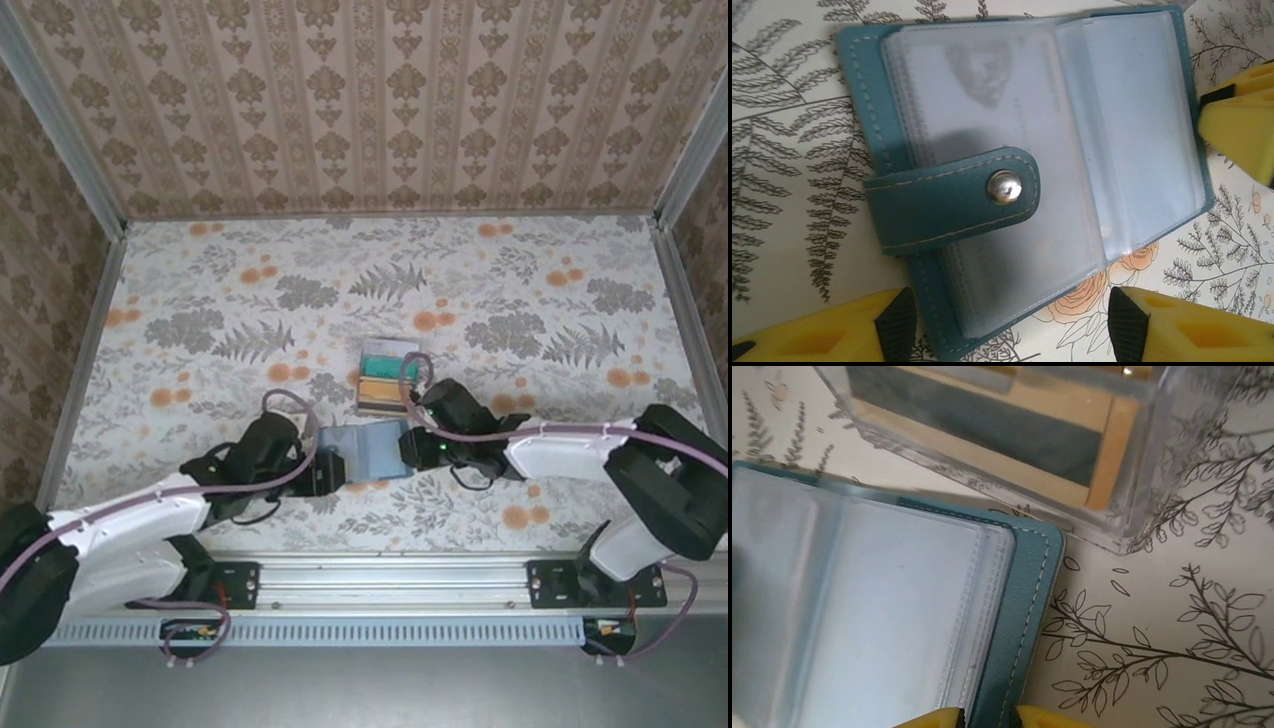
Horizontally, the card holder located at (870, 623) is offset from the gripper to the left.
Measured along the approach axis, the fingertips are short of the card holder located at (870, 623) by 2.6 centimetres.
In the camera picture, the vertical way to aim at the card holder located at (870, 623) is up.
